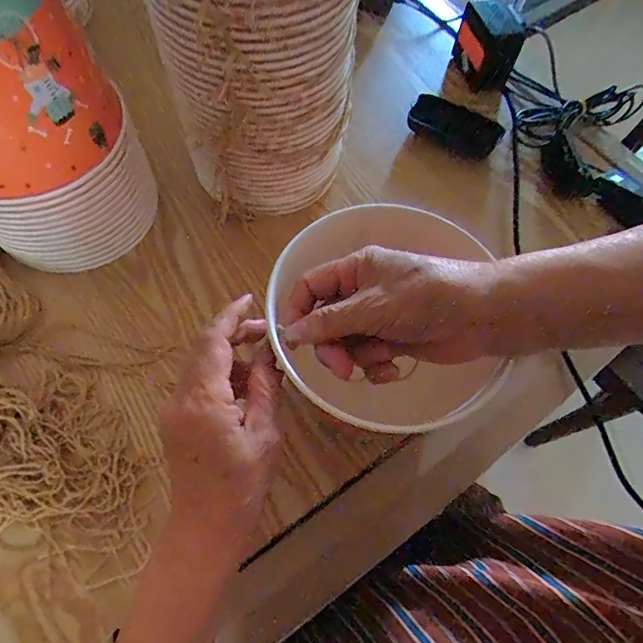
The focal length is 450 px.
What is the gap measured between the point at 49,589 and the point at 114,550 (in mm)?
50

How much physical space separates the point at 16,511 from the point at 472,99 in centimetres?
65.7

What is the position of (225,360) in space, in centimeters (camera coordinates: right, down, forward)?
(-5.6, 2.3, 26.1)

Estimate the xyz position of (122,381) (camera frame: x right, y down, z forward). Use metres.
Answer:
(-0.177, 0.053, 0.398)

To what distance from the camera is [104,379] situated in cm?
39.7

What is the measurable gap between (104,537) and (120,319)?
0.19 metres

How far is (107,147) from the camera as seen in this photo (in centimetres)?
37.3

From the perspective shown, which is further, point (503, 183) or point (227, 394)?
point (503, 183)

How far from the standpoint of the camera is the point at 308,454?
378 millimetres

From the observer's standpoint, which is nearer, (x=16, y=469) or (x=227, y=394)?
(x=227, y=394)

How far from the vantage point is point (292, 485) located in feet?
1.21

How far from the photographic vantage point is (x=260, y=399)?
10.49 inches

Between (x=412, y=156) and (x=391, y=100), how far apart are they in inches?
3.59

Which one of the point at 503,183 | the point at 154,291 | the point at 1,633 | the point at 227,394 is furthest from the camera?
the point at 503,183

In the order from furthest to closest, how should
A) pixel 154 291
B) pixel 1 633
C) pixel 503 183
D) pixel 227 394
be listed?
1. pixel 503 183
2. pixel 154 291
3. pixel 1 633
4. pixel 227 394

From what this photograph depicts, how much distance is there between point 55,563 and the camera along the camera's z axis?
0.34 m

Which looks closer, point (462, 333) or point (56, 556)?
point (462, 333)

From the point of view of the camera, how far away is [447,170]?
0.53 m

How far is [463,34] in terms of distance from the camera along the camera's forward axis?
58.7cm

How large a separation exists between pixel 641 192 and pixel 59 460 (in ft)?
2.05

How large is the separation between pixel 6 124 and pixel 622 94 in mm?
665

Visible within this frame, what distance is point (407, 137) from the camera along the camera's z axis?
21.35 inches

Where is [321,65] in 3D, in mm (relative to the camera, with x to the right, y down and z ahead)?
(0, -199, 348)
